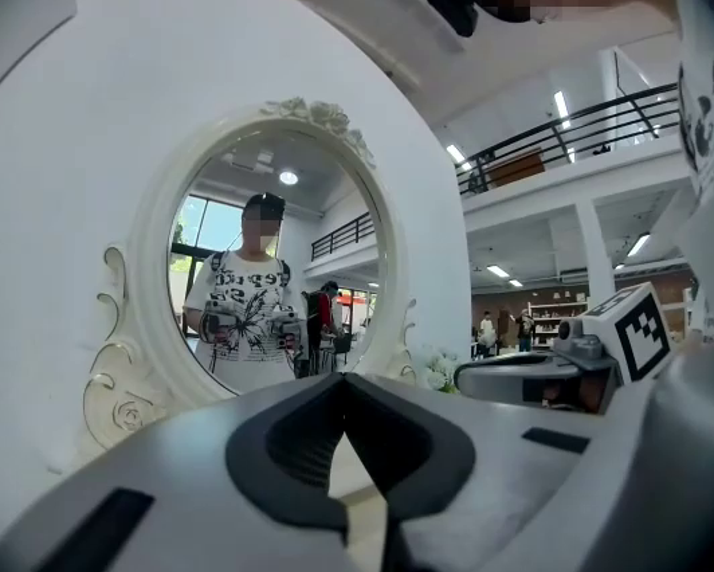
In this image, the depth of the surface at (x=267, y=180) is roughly 35.1 cm.
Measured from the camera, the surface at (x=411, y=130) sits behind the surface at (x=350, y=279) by 27.6 cm.
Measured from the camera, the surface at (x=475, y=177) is 269.6 cm away.
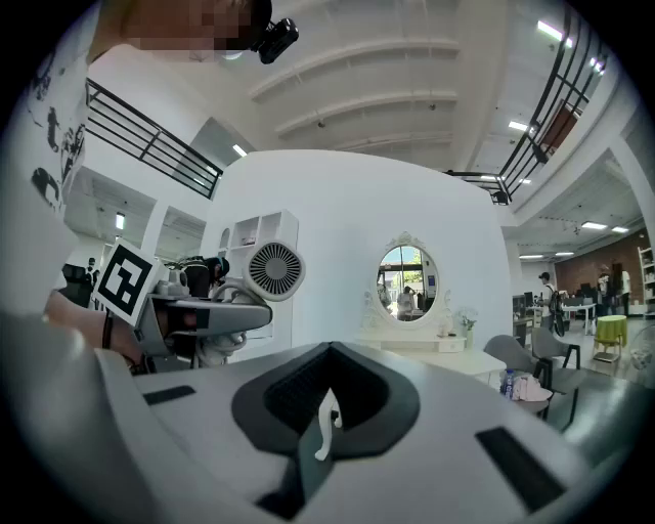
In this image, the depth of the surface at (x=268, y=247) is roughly 16.6 cm.
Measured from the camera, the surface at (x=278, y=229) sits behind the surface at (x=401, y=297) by 21.9 cm.
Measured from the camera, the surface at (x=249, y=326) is 15.3 cm away.
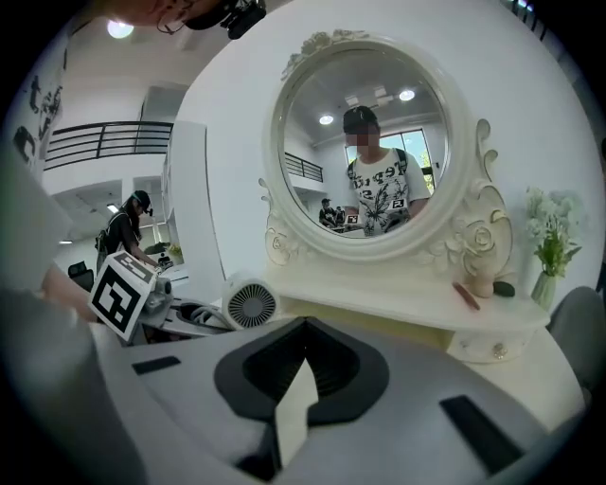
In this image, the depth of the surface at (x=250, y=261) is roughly 67.8 cm.
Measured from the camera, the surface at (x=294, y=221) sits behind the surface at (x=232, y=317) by 25.3 cm.
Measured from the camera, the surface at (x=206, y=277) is 88.5 cm away.
